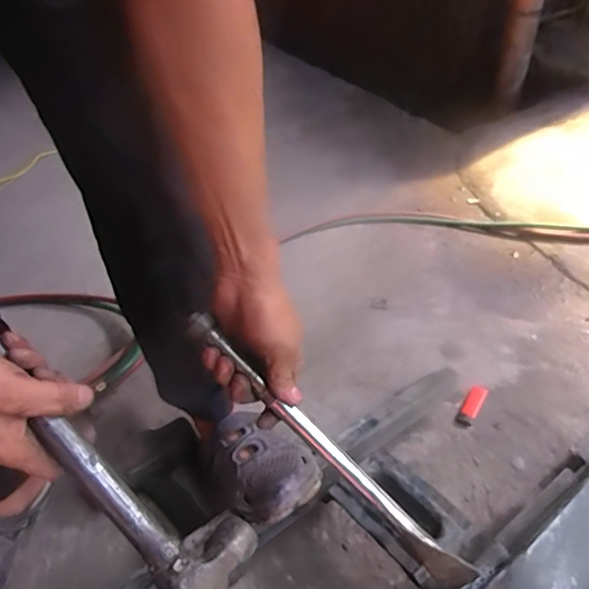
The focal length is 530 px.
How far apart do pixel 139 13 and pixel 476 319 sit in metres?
0.77

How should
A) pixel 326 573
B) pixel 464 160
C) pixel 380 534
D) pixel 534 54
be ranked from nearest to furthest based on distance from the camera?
1. pixel 380 534
2. pixel 326 573
3. pixel 464 160
4. pixel 534 54

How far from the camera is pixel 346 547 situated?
65.3cm

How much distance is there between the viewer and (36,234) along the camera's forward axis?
1.45 metres

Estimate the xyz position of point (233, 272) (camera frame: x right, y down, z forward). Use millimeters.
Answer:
(-51, -17, 450)

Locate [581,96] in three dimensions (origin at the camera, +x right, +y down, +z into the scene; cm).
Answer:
(72.4, -49.4, 139.5)

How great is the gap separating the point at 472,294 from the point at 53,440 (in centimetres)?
81.4

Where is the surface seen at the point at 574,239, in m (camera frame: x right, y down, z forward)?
(0.561, -0.108, 1.085)

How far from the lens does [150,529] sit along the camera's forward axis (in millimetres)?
402

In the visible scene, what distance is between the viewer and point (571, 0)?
1.69 meters

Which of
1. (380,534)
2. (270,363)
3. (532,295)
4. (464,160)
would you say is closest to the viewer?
(270,363)

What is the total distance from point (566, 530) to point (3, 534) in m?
0.65

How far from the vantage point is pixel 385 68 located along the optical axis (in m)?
2.22

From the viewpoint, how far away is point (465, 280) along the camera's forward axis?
1.05m

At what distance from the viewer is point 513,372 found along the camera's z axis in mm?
864

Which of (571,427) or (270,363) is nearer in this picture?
(270,363)

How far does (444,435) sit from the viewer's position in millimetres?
770

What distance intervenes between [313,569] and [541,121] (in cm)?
128.6

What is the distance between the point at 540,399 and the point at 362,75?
72.16 inches

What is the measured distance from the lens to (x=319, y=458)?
2.099ft

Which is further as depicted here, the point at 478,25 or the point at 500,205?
the point at 478,25

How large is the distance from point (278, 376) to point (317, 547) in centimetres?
32.7
